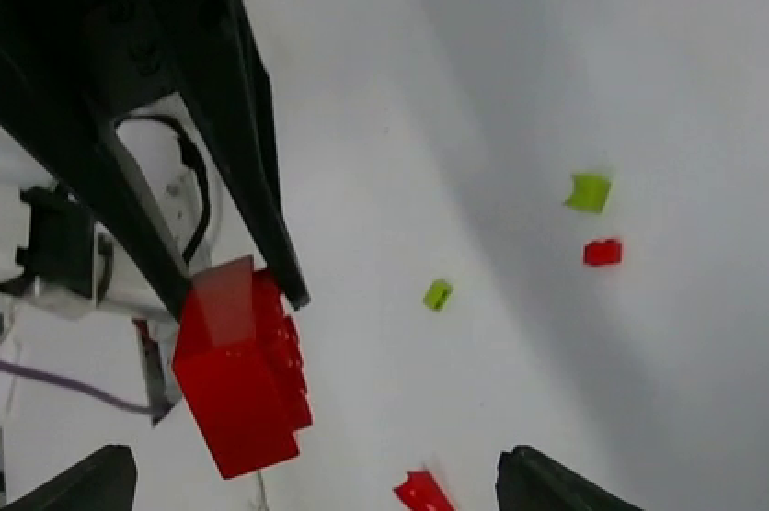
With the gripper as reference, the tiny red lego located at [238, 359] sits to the left.
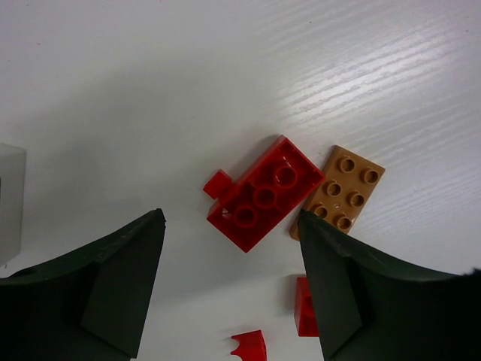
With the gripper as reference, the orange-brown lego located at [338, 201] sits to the right.
